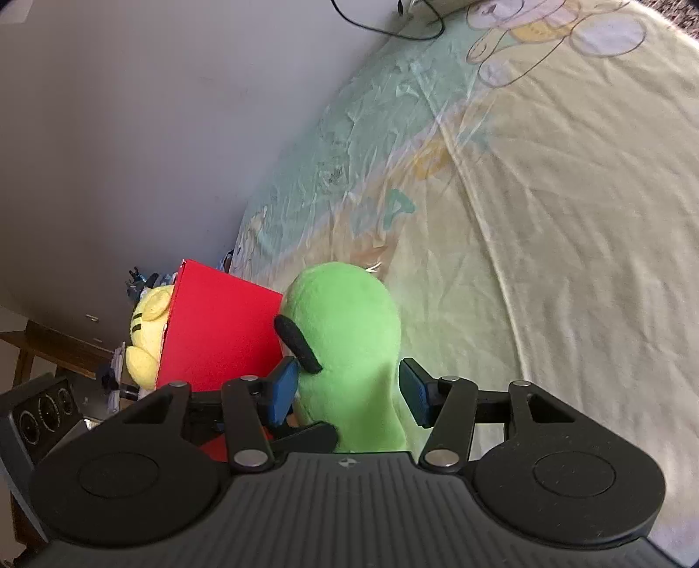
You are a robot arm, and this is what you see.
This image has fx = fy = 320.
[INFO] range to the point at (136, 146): 0.548 meters
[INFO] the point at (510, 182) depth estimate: 0.170 meters
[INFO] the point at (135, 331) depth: 0.244 meters
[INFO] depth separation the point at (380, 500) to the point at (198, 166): 0.574 meters
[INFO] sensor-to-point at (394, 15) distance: 0.365 meters
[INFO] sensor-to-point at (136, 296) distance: 1.018 meters
